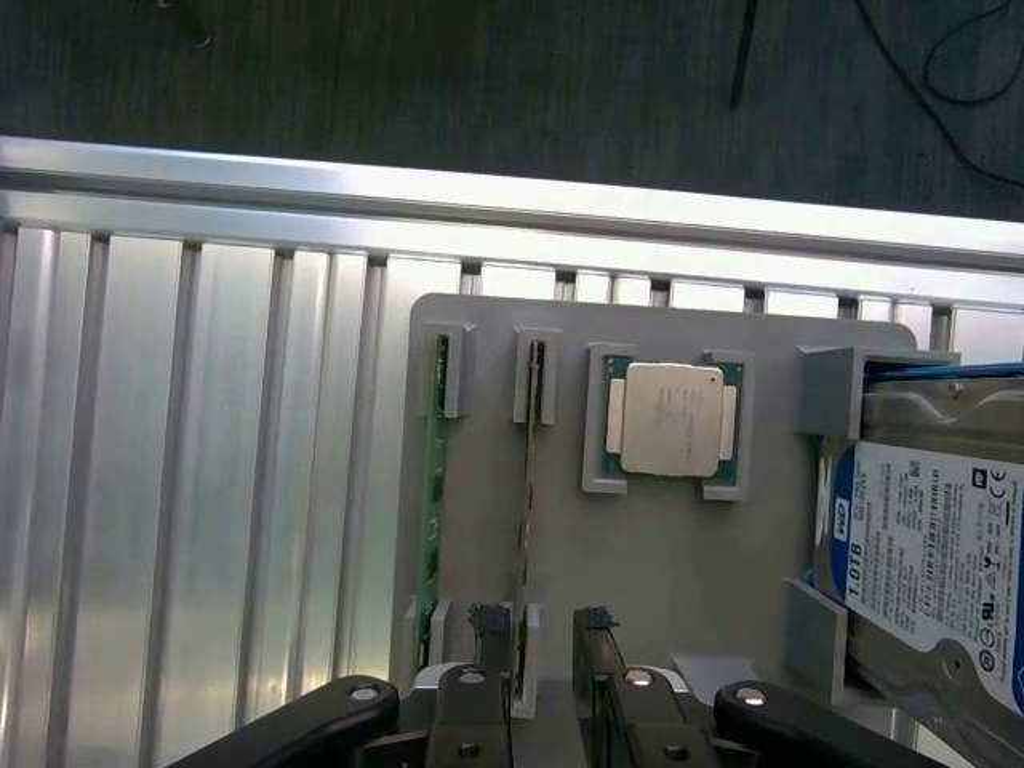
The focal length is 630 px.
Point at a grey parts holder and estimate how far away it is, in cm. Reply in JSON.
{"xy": [672, 560], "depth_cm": 25.6}
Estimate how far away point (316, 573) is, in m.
0.27
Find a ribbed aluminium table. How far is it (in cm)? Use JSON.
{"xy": [194, 480], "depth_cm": 26.5}
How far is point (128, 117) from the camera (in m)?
1.10
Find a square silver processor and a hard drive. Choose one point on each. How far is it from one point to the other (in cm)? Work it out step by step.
Square silver processor: pixel (672, 420), depth ≈ 24.3 cm
Hard drive: pixel (935, 554), depth ≈ 18.0 cm
Offset across the image ≈ 7.0 cm
Depth offset = 24.3 − 18.0 = 6.3 cm
Straight-line distance = √(offset across the image² + depth offset²) = √(7.0² + 6.3²) = 9.4 cm
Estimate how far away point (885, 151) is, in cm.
113.2
